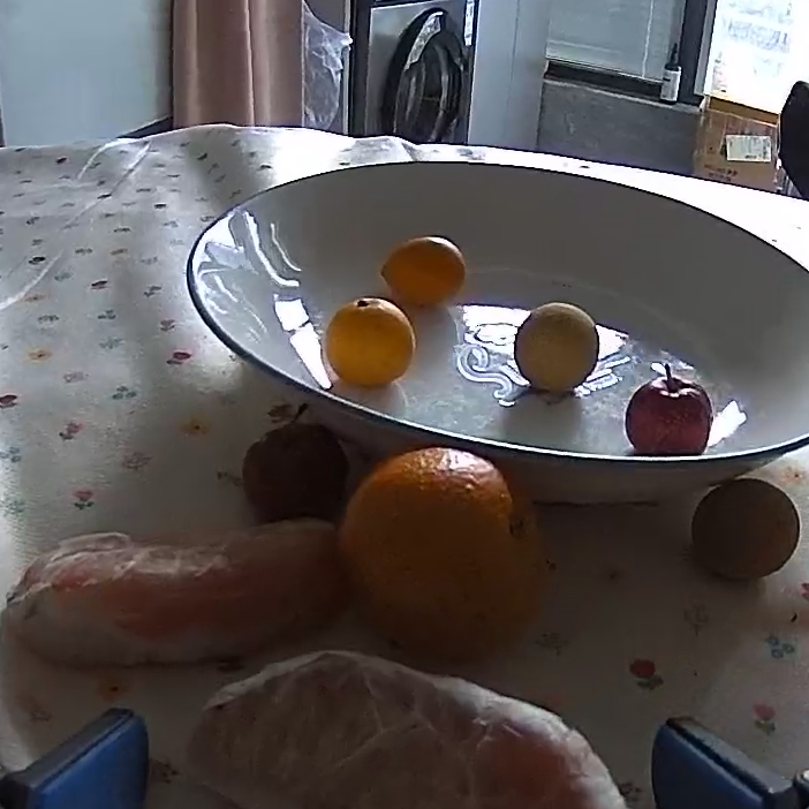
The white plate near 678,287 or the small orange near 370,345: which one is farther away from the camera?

The white plate.

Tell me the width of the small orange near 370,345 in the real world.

2.6 cm.

